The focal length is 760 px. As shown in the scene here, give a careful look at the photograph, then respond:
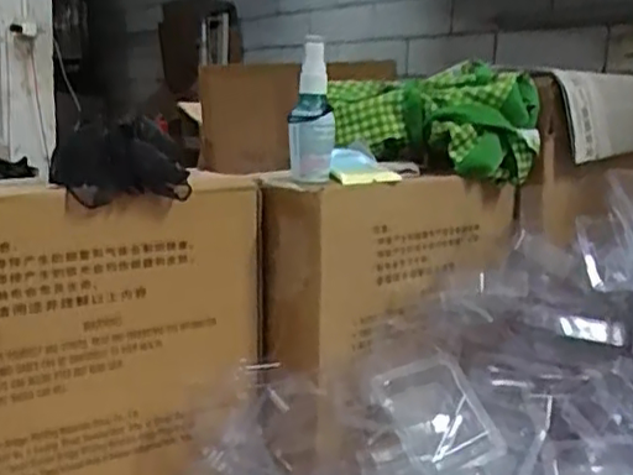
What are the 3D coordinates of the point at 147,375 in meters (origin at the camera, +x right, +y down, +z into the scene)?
(-0.138, 0.112, 0.621)

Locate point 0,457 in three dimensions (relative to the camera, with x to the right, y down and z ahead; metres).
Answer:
(-0.232, 0.161, 0.559)

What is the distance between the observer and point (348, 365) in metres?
0.664

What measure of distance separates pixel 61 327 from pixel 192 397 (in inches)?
5.10

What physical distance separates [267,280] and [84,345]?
161mm

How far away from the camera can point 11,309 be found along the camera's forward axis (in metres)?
0.546

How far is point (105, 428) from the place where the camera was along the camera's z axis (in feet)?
1.992

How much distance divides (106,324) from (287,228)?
16.1 centimetres

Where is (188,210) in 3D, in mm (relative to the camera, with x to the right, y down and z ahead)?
(-100, -21, 596)

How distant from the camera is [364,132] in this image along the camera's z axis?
0.770 metres

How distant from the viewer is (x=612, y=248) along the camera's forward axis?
2.311 feet

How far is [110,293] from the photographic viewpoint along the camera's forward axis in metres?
0.589

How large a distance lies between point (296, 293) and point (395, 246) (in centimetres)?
10.6

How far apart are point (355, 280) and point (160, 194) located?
0.184 m

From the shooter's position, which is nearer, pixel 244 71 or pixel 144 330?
pixel 144 330

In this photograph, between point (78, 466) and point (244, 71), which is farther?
point (244, 71)

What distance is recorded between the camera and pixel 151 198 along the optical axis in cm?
56.8

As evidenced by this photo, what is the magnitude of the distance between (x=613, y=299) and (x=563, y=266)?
56 millimetres

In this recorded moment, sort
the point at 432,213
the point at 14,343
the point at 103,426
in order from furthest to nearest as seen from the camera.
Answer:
the point at 432,213 > the point at 103,426 > the point at 14,343

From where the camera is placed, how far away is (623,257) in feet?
2.247

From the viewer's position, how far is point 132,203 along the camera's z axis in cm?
56.5

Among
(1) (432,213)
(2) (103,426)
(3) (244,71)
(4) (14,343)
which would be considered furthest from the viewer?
(3) (244,71)

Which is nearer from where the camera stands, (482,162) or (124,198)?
(124,198)
